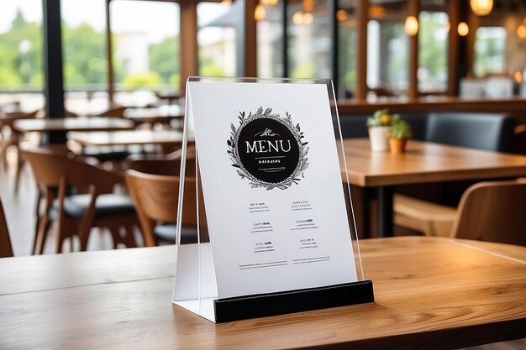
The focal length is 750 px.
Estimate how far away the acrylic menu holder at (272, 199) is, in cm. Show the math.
Endpoints: (271, 78), (271, 316)
Physical size ≈ 32.4 cm
Apparent size = 316 - 78 = 238 px
Depth = focal length * physical size / apparent size = 750 * 32.4 / 238 = 102.1 cm
